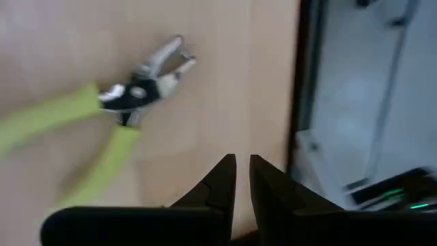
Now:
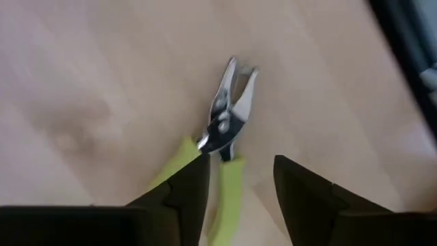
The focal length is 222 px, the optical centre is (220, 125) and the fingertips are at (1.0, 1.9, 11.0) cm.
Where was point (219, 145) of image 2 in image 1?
[123, 107]
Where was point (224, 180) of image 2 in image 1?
[111, 141]
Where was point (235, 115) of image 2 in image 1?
[156, 88]
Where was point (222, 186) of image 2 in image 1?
[106, 146]
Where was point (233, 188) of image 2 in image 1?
[116, 153]
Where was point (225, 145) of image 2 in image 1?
[129, 110]
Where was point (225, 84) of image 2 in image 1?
[159, 55]
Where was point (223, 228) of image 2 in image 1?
[88, 187]
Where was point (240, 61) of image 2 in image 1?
[183, 43]
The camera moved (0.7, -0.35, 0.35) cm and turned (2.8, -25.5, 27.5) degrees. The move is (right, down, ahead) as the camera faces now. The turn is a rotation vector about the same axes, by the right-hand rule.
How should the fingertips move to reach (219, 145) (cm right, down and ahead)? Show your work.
Match in image 1: (123, 107)
Lens distortion: small
With the camera's turn undone = (123, 107) rotated by (-2.8, 25.5, -27.5) degrees = (229, 139)
Parallax in x = 229 - 219 = 10 px
Pixels from centre = 229 - 220 = 9 px
Depth = (focal length · move right - pixels from centre · move ahead) / parallax = (222 · 0.7 - 9 · 0.35) / 10 = (155.4 - 3.15) / 10 = 152.25 / 10 = 15.2 cm
Right of the camera = (x - centre x) · depth / focal length = (219 - 220) · 15.2 / 222 = -0.1 cm
Down from the camera = (y - centre y) · depth / focal length = (145 - 125) · 15.2 / 222 = 1.4 cm
Offset = (right, down, depth) - fingertips = (-0.1, 1.4, 15.2) - (1.0, 1.9, 11.0) = (-1.1, -0.5, 4.2) cm
If I closed now, would that point be between the fingertips? no
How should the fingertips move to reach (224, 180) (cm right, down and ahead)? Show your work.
Match in image 1: (111, 141)
Lens distortion: small
With the camera's turn undone = (111, 141) rotated by (-2.8, 25.5, -27.5) degrees = (234, 172)
Parallax in x = 234 - 224 = 10 px
Pixels from centre = 234 - 220 = 14 px
Depth = (focal length · move right - pixels from centre · move ahead) / parallax = (222 · 0.7 - 14 · 0.35) / 10 = (155.4 - 4.9) / 10 = 150.5 / 10 = 15.1 cm
Right of the camera = (x - centre x) · depth / focal length = (224 - 220) · 15.1 / 222 = 0.3 cm
Down from the camera = (y - centre y) · depth / focal length = (180 - 125) · 15.1 / 222 = 3.7 cm
Offset = (right, down, depth) - fingertips = (0.3, 3.7, 15.1) - (1.0, 1.9, 11.0) = (-0.7, 1.8, 4.1) cm
If I closed now, would that point be between the fingertips? no
